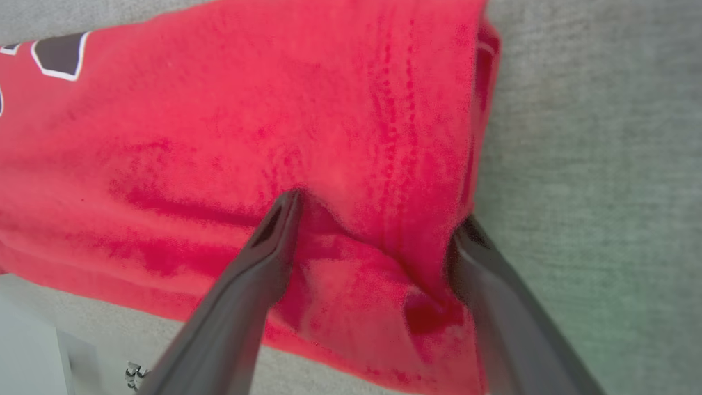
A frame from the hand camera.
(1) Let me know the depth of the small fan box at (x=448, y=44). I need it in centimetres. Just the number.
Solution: Small fan box not found.
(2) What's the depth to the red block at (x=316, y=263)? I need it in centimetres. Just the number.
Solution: Not in view.
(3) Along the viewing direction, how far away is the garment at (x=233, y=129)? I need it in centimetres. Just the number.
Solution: 11.8
